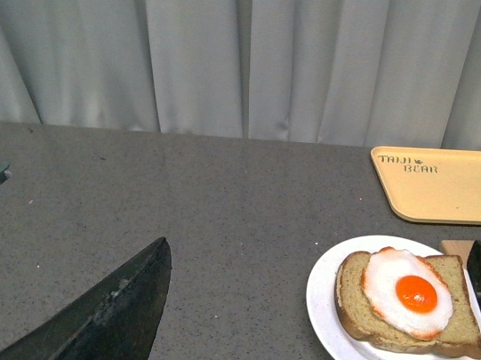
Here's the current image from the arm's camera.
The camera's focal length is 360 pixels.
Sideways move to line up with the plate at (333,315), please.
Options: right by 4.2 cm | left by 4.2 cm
right by 4.2 cm
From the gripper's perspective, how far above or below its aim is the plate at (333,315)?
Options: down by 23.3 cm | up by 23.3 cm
down by 23.3 cm
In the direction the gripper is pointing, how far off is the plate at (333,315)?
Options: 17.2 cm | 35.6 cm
17.2 cm
